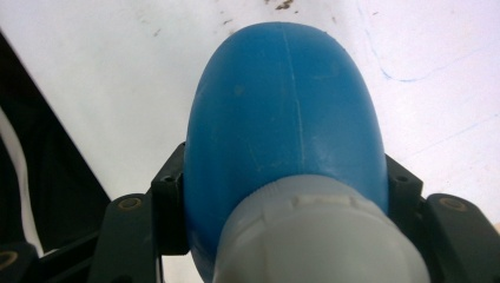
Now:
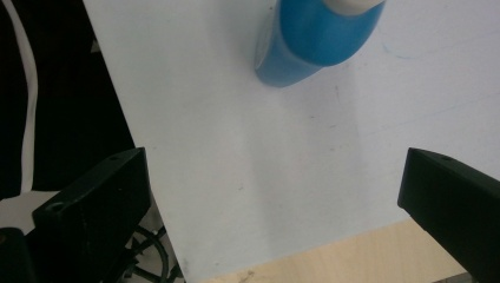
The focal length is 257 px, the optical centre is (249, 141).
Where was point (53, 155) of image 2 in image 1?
[55, 225]
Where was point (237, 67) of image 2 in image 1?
hidden
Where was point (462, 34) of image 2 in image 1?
[478, 42]
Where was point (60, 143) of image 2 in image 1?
[59, 213]
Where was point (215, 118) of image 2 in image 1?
hidden
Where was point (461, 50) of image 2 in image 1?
[478, 60]
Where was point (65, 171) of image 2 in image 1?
[70, 237]
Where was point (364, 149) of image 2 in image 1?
hidden
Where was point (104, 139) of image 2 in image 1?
[101, 202]
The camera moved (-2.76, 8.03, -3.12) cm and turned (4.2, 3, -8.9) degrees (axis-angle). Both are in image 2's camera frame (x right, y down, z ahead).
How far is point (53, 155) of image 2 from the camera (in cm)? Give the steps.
Match in image 1: (55, 225)
Lens distortion: small
With the camera's turn undone = (55, 225) rotated by (-4.2, -3, 8.9) degrees = (15, 216)
Parallax in y = 216 - 155 = 61 px
Pixels from centre = 216 - 141 = 75 px
Depth = (focal length * move down - pixels from centre * move ahead) / parallax = (257 * 8.03 - 75 * (-3.12)) / 61 = (2063.71 - (-234)) / 61 = 2297.71 / 61 = 37.7 cm
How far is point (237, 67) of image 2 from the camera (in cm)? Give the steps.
Match in image 1: hidden, so can't triangulate
Depth ~ 28.2 cm
